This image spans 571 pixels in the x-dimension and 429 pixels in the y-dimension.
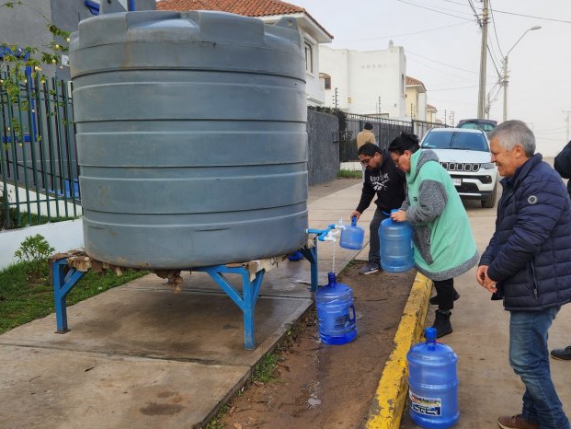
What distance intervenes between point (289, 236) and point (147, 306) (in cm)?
170

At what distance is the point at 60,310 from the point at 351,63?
41.6 metres

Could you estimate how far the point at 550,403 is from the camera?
8.48ft

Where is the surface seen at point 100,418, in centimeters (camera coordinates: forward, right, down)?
(295, -97, 108)

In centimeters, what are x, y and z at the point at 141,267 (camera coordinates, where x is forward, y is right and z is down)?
(370, -96, 35)

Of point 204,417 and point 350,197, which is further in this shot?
point 350,197

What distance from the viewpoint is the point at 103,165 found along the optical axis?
3678 mm

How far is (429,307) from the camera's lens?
527 centimetres

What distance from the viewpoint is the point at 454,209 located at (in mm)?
3949

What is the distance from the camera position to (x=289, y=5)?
2287 cm

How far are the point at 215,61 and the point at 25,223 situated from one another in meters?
4.28

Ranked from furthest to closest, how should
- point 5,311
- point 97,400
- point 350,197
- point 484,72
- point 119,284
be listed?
point 484,72 → point 350,197 → point 119,284 → point 5,311 → point 97,400

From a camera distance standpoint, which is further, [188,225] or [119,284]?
[119,284]

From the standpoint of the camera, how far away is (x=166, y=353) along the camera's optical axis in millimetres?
3789

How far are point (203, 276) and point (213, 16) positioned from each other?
10.4ft

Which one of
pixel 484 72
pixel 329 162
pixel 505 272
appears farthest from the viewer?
pixel 484 72

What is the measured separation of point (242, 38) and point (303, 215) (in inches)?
54.1

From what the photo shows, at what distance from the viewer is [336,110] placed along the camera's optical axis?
69.0ft

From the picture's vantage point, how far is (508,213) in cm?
263

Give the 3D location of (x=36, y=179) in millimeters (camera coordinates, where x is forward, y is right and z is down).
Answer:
(6470, -2862, -397)

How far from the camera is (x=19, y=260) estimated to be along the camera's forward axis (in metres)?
6.13

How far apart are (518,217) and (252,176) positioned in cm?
175

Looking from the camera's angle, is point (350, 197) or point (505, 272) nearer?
point (505, 272)
